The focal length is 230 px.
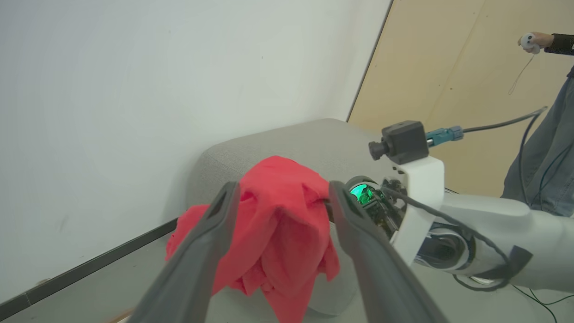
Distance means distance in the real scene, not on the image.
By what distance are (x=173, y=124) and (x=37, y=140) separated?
0.859 ft

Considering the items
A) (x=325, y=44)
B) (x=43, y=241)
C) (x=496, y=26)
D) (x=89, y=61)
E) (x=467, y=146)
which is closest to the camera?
(x=89, y=61)

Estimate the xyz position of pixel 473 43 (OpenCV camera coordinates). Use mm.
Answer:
(1175, -745, 1358)

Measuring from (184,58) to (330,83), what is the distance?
0.923 meters

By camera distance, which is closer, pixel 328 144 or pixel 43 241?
pixel 43 241

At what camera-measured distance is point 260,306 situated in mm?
619

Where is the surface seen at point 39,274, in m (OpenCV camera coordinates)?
(-0.546, 0.250, 0.471)

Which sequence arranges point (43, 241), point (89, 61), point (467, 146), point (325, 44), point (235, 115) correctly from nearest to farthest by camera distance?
point (89, 61) → point (43, 241) → point (235, 115) → point (325, 44) → point (467, 146)

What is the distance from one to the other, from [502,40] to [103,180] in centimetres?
204.5

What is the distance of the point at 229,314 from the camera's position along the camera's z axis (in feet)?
1.912

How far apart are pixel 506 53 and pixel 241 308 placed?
75.51 inches

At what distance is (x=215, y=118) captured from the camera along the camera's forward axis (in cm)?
69.7

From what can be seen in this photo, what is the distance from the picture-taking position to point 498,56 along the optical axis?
1.309 m

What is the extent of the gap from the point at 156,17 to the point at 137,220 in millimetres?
523

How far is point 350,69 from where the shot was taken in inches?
56.71

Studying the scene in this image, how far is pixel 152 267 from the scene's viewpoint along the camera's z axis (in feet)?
2.096

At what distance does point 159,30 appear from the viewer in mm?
449

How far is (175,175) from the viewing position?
0.675 meters

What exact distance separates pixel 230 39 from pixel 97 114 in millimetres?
365

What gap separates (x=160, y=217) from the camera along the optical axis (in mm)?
704

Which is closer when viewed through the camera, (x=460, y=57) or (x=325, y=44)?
(x=325, y=44)

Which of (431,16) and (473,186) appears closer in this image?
(431,16)

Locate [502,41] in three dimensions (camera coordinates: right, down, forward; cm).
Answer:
(130.8, -72.9, 128.2)
